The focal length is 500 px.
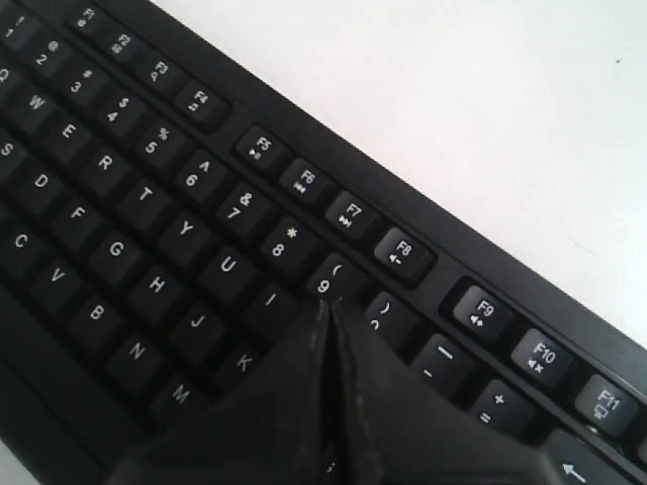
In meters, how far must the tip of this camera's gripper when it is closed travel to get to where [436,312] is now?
0.041

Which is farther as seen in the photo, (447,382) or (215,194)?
(215,194)

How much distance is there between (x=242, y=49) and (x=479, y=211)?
112 millimetres

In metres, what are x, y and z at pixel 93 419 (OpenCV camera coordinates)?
(-0.070, 0.060, 0.153)

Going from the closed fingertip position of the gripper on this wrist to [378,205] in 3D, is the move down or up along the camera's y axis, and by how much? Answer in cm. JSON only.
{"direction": "up", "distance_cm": 3.9}

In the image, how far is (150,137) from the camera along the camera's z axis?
0.169 meters

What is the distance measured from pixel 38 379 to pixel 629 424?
0.567ft

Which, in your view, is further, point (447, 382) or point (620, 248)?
point (620, 248)

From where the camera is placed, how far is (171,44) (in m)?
0.179

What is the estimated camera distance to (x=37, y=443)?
0.517 feet

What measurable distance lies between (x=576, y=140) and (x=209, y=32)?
0.480 ft

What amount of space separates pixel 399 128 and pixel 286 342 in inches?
4.51

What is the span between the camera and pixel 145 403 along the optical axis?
0.151 metres

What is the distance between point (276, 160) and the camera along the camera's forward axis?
0.161 m

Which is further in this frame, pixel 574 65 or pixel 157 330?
pixel 574 65

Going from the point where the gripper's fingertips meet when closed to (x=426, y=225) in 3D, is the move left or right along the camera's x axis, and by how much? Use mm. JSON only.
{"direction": "right", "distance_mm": 30}

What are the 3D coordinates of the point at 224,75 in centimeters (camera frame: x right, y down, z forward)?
(-3.4, -5.1, 17.4)

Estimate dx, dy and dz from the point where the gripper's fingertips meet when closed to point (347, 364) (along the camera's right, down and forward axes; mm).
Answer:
(3, -9, -34)

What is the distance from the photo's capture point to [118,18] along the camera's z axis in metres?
0.184

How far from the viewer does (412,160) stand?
18.2 centimetres

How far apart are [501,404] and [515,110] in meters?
0.104

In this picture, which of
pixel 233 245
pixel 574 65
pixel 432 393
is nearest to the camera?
pixel 432 393

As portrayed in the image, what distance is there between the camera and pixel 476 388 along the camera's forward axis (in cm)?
13.8

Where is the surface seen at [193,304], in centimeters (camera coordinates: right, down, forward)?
(-4.0, 2.5, 15.5)

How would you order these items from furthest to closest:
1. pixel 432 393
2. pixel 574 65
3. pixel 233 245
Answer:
1. pixel 574 65
2. pixel 233 245
3. pixel 432 393

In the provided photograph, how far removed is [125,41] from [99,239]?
72mm

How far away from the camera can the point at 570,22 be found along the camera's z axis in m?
0.190
